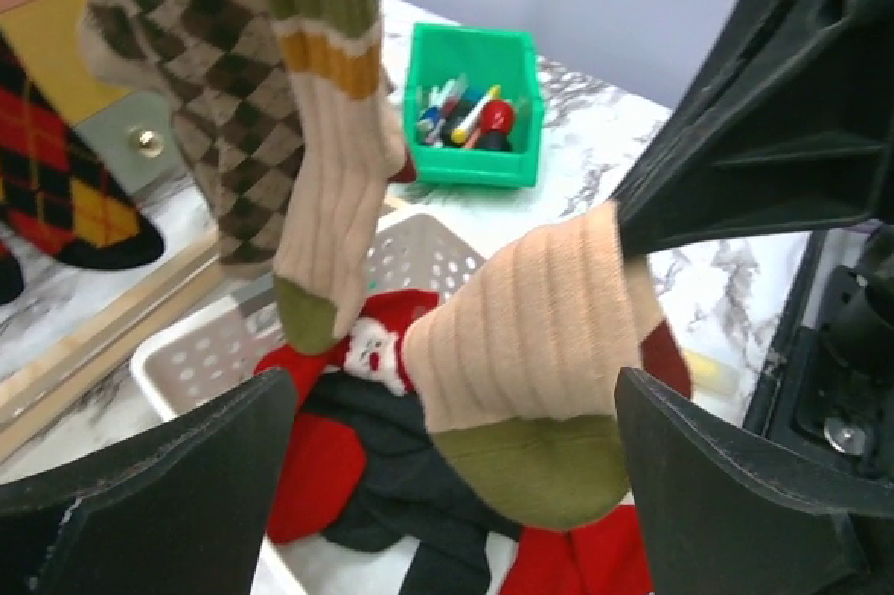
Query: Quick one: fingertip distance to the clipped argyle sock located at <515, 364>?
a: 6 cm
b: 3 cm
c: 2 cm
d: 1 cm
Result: b
